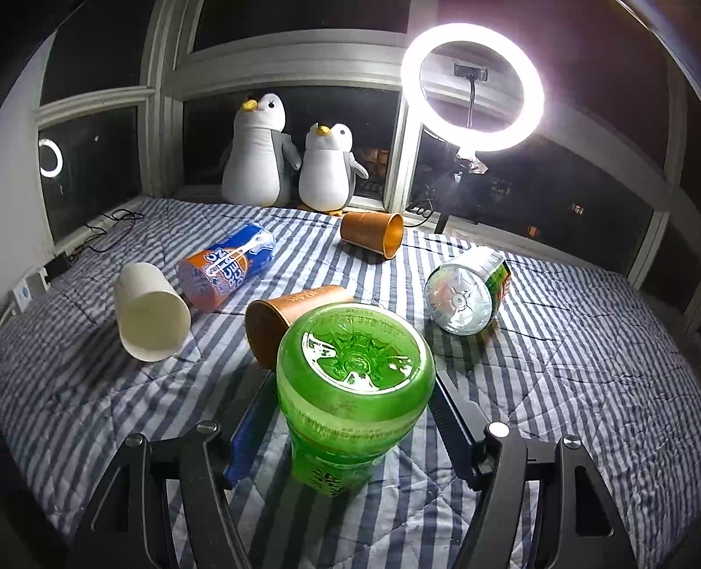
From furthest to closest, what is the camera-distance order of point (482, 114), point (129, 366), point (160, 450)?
point (482, 114) > point (129, 366) > point (160, 450)

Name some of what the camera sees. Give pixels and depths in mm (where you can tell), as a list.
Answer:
- green plastic bottle [353, 394]: 84 mm
- window [299, 109]

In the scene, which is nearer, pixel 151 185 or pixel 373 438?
pixel 373 438

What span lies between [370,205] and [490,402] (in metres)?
0.528

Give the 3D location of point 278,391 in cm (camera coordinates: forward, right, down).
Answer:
(9.8, -2.8, 3.4)

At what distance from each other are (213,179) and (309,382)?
82.6cm

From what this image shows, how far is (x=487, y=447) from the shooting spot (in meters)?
0.069

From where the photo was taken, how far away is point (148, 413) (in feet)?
0.541

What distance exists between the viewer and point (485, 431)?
74 millimetres

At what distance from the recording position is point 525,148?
0.478 metres

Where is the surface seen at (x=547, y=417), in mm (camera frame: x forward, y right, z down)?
(204, 198, 116)

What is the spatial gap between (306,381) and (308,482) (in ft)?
0.356

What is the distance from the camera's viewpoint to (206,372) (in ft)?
0.700

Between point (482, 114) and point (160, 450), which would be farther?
point (482, 114)

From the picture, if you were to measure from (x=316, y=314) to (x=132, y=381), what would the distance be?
217mm

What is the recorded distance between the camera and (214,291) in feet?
0.831

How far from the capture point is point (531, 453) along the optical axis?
63 mm

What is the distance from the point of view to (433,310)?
0.986ft
